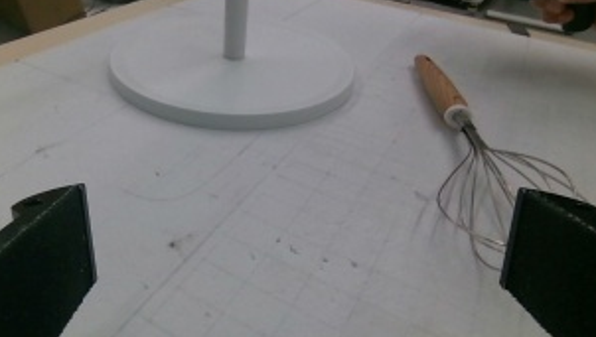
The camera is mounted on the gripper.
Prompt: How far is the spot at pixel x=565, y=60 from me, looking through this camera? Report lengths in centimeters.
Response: 49.2 centimeters

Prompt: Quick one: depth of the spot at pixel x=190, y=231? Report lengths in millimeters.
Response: 215 millimeters

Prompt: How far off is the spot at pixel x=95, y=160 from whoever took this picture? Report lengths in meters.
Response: 0.251 meters

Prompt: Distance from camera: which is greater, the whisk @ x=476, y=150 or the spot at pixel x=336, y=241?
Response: The whisk @ x=476, y=150

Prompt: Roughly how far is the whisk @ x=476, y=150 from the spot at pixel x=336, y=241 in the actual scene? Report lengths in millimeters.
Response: 143 millimeters

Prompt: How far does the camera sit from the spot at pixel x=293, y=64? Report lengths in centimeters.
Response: 37.5 centimeters

